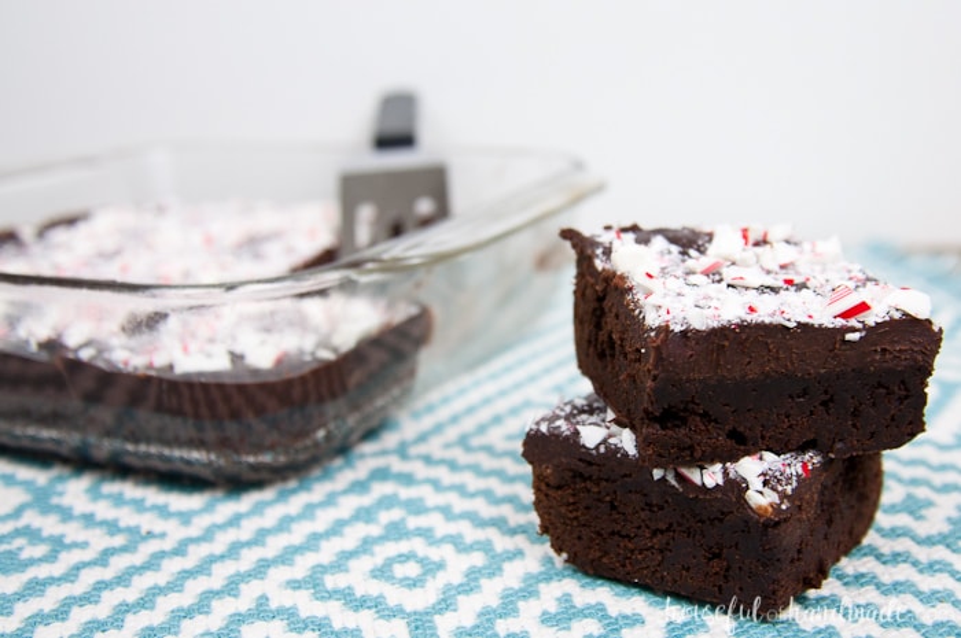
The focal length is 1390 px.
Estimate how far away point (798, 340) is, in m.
0.247
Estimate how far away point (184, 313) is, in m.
0.290
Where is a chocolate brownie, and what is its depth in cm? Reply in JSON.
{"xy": [748, 345], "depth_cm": 24.7}
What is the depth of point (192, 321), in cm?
29.1
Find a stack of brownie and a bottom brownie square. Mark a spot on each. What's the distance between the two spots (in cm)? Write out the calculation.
Stack of brownie: pixel (725, 412), depth ≈ 25.2 cm
Bottom brownie square: pixel (696, 513), depth ≈ 25.7 cm
Gap in the image plane ≈ 2.0 cm
Depth gap = 25.7 − 25.2 = 0.5 cm
Total distance = √(gap in the image plane² + depth gap²) = √(2.0² + 0.5²) = 2.1 cm
